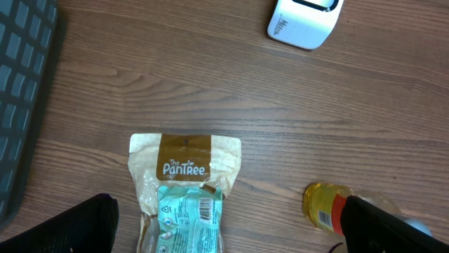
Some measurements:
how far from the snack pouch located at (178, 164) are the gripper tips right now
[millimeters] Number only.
211
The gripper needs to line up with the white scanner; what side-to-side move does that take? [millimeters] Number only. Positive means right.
+113
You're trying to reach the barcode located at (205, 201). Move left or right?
left
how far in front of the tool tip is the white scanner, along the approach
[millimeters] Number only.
285
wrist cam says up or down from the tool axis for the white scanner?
up
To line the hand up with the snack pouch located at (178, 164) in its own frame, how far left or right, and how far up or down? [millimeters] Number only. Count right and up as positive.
-60, -102
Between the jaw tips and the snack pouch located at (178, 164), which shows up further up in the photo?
the snack pouch located at (178, 164)
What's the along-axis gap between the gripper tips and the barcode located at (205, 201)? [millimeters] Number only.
134
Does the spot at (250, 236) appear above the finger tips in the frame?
no
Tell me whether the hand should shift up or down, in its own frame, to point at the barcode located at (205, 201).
down
